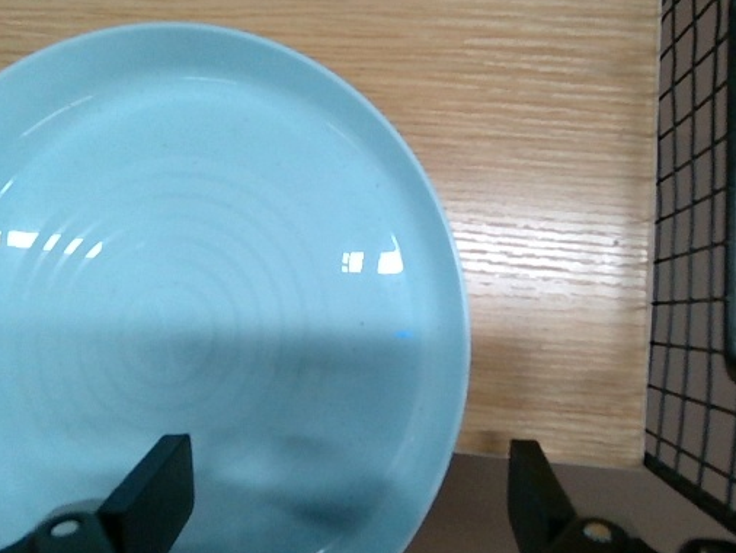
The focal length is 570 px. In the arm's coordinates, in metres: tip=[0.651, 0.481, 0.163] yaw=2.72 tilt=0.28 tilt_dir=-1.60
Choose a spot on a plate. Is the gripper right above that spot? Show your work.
Plate: pixel (184, 236)
Going straight down, the gripper lands at: (356, 454)
Gap right in the image ≈ -0.055 m
Gap up in the image ≈ 0.066 m
Image right, in the arm's axes = (cos(yaw), sin(yaw)) = (cos(2.72), sin(2.72)) = (-0.912, 0.409)
Image up, in the arm's axes = (-sin(yaw), cos(yaw)) = (-0.409, -0.912)
Move = gap right × image right + gap up × image up = -0.055 × (-0.912, 0.409) + 0.066 × (-0.409, -0.912) = (0.023, -0.083) m
New position = tip + move = (0.651, 0.481) + (0.023, -0.083) = (0.674, 0.398) m
Distance to move = √(0.023² + (-0.083)²) = 0.086 m
Lined up (within 0.02 m)? 0.086 ≥ 0.02, so no
